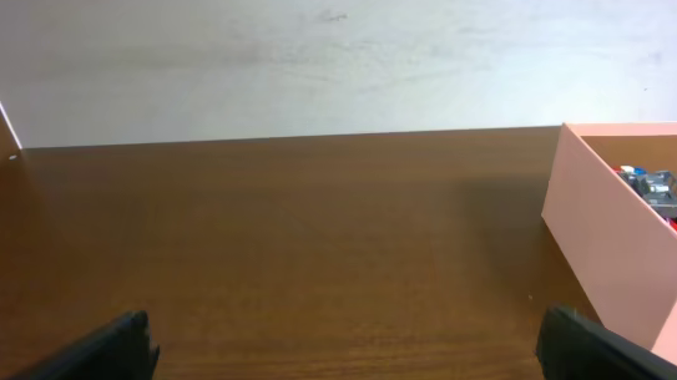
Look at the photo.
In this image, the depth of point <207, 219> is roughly forty-five centimetres.
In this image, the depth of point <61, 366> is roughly seven centimetres.
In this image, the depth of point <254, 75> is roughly fifty-nine centimetres.
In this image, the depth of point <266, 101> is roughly sixty-one centimetres.
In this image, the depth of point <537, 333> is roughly twenty-nine centimetres.
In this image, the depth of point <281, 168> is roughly fifty-four centimetres.
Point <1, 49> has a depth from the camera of sixty centimetres.
